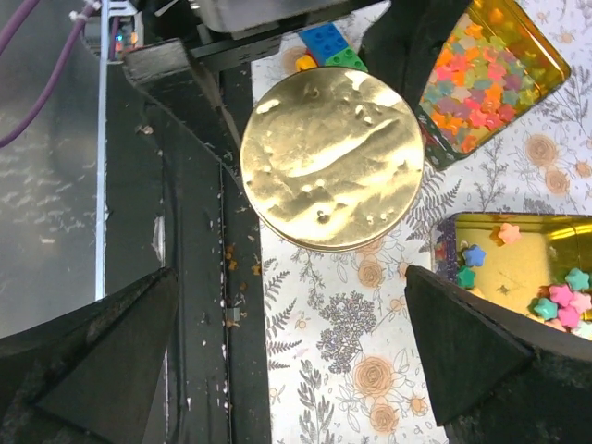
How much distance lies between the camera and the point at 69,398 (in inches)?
3.07

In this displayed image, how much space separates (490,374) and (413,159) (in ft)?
0.367

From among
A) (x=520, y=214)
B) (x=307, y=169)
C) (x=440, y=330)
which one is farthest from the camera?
(x=520, y=214)

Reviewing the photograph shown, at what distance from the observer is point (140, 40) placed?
45.3 cm

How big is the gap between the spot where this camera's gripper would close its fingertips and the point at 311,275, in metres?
0.278

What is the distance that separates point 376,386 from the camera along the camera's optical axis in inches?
16.11

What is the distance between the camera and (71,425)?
0.257 feet

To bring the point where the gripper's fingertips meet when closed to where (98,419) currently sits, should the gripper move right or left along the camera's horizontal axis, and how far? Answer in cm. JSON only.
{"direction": "left", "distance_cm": 4.3}

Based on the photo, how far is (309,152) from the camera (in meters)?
0.177

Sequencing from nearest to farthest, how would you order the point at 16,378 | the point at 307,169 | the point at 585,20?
1. the point at 16,378
2. the point at 307,169
3. the point at 585,20

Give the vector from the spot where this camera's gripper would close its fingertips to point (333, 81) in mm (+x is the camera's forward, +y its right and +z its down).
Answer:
(30, 19, -83)

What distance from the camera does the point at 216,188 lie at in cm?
43.1

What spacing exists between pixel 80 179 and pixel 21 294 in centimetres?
12.8

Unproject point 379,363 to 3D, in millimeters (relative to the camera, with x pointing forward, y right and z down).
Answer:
(413, 87, 147)

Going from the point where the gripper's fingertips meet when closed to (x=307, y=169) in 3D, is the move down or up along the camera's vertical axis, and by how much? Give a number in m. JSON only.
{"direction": "up", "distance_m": 0.043}

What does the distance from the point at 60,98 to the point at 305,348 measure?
1.236 feet

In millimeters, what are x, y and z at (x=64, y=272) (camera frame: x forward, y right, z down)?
(400, -235, 51)

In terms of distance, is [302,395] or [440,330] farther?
[302,395]

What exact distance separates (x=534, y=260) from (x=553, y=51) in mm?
229

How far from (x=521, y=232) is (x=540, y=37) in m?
0.215

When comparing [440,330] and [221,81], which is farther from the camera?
[221,81]

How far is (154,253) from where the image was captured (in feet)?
1.344

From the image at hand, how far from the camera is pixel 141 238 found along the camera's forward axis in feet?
1.350

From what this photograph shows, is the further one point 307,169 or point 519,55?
point 519,55

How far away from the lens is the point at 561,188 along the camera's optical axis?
46.5cm

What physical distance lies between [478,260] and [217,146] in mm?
335

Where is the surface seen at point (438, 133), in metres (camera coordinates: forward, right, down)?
(0.407, 0.145, -0.090)
